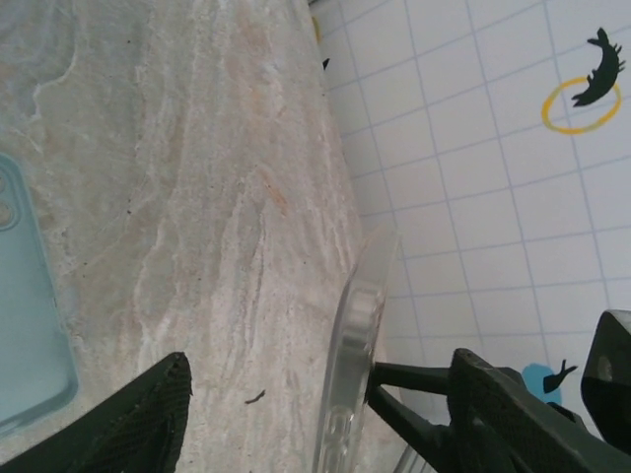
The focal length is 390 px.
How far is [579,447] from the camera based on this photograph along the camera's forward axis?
5.4 cm

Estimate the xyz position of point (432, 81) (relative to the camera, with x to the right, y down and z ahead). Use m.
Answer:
(0.168, -0.225, 0.549)

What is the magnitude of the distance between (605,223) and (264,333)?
44.0cm

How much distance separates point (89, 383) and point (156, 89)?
0.226 metres

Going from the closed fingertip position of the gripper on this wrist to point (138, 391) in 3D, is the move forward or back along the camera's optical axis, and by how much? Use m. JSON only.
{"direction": "back", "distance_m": 0.024}

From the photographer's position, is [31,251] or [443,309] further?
[443,309]

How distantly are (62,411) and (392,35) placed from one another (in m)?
0.587

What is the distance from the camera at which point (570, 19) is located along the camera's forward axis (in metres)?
0.455

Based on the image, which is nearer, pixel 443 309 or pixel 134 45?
pixel 134 45

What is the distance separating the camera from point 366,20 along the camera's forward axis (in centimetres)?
58.0

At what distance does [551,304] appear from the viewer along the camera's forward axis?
1.729 ft

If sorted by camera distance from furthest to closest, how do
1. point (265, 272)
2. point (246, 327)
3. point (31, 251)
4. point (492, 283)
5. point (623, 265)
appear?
point (492, 283) → point (623, 265) → point (265, 272) → point (246, 327) → point (31, 251)

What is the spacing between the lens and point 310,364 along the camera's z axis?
16.64 inches

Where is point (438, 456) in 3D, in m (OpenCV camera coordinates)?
(0.061, 0.108, 0.190)

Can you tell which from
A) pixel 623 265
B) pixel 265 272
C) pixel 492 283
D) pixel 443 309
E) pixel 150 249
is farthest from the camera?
pixel 443 309

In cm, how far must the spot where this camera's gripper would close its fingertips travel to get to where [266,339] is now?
28.9

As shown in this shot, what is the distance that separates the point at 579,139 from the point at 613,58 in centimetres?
9.2

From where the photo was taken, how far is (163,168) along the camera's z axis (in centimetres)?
30.9

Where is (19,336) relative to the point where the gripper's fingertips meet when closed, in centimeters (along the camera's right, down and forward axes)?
(-16.6, 2.2, 11.7)

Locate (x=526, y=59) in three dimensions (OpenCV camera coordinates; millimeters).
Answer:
(270, -227, 486)

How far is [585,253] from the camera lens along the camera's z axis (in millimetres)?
495

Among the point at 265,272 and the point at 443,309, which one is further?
the point at 443,309

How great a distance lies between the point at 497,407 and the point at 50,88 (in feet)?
0.983

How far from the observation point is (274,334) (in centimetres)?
38.4

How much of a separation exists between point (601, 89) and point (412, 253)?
0.318 metres

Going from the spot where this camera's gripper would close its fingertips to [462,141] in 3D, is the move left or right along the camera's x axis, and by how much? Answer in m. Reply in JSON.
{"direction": "right", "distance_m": 0.209}

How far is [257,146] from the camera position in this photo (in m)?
0.409
